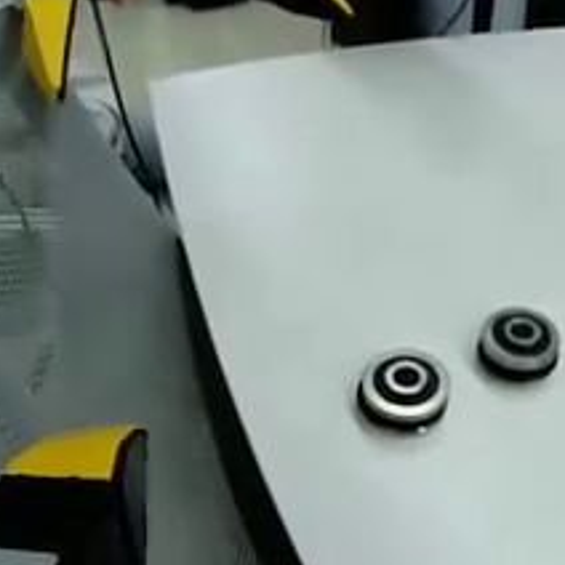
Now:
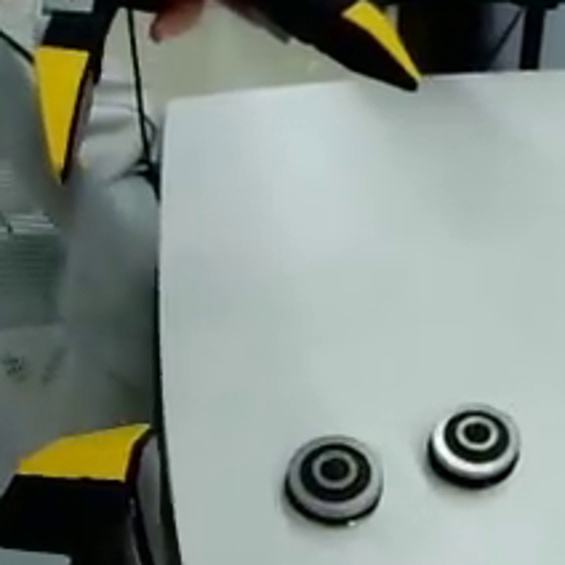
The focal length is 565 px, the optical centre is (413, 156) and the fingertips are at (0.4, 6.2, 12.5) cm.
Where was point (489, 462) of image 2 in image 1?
[535, 356]
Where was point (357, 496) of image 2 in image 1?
[429, 399]
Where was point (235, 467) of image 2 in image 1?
[303, 388]
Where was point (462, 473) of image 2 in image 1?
[513, 367]
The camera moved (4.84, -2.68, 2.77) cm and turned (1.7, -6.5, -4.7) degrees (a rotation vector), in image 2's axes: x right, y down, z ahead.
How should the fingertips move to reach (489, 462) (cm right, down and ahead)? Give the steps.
Same point in image 1: (535, 356)
Lens distortion: significant, but it mostly cancels in the depth
Without the rotation = (535, 356) rotated by (-1.7, 6.5, 4.7) degrees = (587, 394)
Disparity in x = 587 − 489 = 98 px
Pixels from centre = 587 − 413 = 174 px
Depth = (focal length × move right − pixels from centre × move ahead) ÷ disparity = (565 × 4.84 − 174 × 2.77) ÷ 98 = (2734.6 − 481.98) ÷ 98 = 2252.62 ÷ 98 = 23.0 cm
Right of the camera ≈ 3.5 cm
Down from the camera ≈ 14.0 cm
Offset = (right, down, depth) − fingertips = (3.5, 14.0, 23.0) − (0.4, 6.2, 12.5) = (3.1, 7.8, 10.5) cm
Between the fingers? no
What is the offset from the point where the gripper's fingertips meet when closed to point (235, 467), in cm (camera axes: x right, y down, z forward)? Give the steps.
Same point in image 1: (303, 388)
Lens distortion: too large to triangulate
Depth ≈ 22.8 cm
Right of the camera ≈ -8.4 cm
Down from the camera ≈ 14.7 cm
Offset = (right, down, depth) − fingertips = (-8.4, 14.7, 22.8) − (0.4, 6.2, 12.5) = (-8.8, 8.5, 10.3) cm
Between the fingers? no
